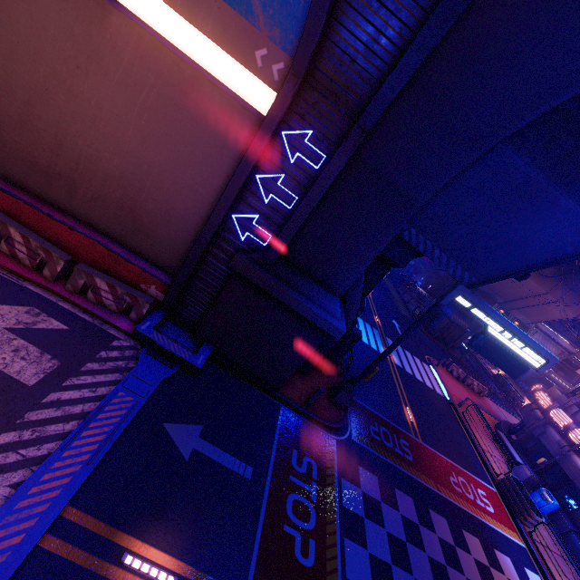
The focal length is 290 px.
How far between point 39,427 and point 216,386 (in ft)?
15.6

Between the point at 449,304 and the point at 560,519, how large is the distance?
22781 millimetres

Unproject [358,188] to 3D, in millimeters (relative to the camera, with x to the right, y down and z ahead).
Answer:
(2035, -3032, 8625)

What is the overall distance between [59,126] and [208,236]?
5.58 meters

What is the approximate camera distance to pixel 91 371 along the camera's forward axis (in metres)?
7.98

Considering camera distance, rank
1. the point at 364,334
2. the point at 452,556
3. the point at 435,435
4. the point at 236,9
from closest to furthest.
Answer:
the point at 236,9 → the point at 452,556 → the point at 435,435 → the point at 364,334

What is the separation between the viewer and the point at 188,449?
7.90m

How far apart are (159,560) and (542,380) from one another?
56.4 meters

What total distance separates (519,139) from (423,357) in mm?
22962

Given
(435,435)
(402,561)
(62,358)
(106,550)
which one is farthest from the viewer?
(435,435)

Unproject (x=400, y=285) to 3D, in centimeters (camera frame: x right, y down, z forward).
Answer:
(1755, -79, 4622)

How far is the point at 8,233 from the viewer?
8.90 metres

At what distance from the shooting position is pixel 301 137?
27.0ft

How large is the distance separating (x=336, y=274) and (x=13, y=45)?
1126 centimetres

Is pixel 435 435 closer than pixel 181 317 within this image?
No

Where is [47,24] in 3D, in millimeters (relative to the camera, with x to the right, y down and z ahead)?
(-6541, -7152, 7824)

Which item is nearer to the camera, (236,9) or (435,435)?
(236,9)

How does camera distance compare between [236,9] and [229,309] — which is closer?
[236,9]

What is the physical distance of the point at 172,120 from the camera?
884cm

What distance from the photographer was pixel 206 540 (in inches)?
260

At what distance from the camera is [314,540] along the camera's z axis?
317 inches

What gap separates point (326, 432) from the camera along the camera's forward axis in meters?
11.6

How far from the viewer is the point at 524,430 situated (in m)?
20.5
